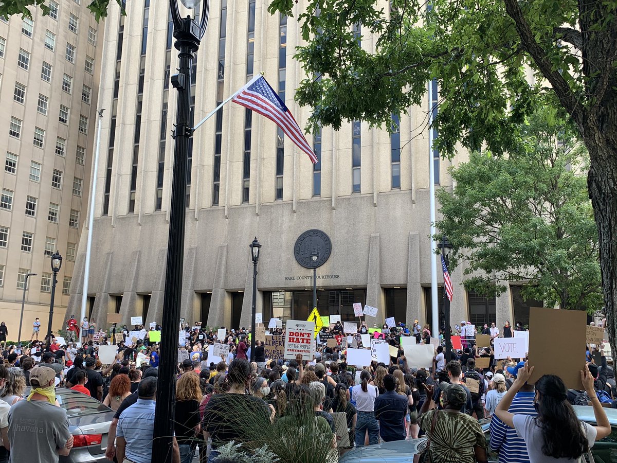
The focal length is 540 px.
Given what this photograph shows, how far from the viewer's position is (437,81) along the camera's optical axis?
34.2ft

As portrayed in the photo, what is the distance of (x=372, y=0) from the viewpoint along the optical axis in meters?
8.76

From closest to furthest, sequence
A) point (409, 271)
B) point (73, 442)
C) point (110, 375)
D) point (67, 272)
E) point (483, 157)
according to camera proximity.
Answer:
point (73, 442) → point (110, 375) → point (483, 157) → point (409, 271) → point (67, 272)

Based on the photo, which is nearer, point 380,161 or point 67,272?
point 380,161

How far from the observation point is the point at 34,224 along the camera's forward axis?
46938 mm

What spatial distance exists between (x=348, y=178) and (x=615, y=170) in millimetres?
32551

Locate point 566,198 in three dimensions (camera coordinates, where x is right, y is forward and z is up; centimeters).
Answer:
(1041, 2166, 134)

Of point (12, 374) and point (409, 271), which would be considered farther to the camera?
point (409, 271)

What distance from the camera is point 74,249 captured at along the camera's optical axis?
168 feet

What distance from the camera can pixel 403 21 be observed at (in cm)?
970

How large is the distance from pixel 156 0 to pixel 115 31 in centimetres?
523

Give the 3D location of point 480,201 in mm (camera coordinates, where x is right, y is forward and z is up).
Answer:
(7316, 22859, 1279)

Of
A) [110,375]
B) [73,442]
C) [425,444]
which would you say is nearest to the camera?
[425,444]

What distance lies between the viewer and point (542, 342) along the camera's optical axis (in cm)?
428

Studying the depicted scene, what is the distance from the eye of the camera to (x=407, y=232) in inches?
1403

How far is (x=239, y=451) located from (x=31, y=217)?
160 ft

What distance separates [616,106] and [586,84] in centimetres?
44

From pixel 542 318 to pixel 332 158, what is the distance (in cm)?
3440

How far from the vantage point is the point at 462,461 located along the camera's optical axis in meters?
4.61

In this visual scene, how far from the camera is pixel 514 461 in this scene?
15.3 feet

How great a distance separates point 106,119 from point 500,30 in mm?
45489

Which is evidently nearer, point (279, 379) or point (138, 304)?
point (279, 379)

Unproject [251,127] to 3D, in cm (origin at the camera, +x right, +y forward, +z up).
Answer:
(-444, 4166, 807)
